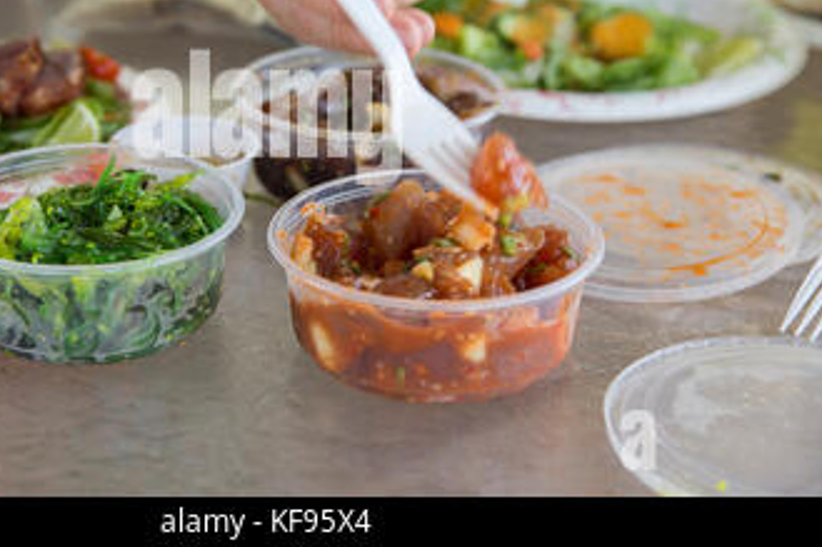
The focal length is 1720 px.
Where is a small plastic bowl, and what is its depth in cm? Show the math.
Location: (430, 325)
Endpoints: (291, 290), (570, 335)
Apparent size = sqrt((570 - 291)^2 + (335 - 290)^2) = 283 px
Real size ≈ 9.4 cm
Distance from the camera = focal length * real size / apparent size = 1720 * 9.4 / 283 = 57.1 cm
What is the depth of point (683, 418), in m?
0.563
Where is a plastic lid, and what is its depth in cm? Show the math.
Location: (678, 221)
Endpoints: (540, 176), (798, 248)
Apparent size = sqrt((798 - 540)^2 + (248 - 176)^2) = 268 px
Real size ≈ 10.8 cm
Distance from the camera = focal length * real size / apparent size = 1720 * 10.8 / 268 = 69.3 cm
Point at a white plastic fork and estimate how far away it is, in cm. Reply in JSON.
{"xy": [406, 91], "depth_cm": 64.0}
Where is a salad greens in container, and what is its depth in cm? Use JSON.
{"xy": [86, 251], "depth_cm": 59.6}
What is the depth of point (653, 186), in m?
0.729
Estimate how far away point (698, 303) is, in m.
0.640
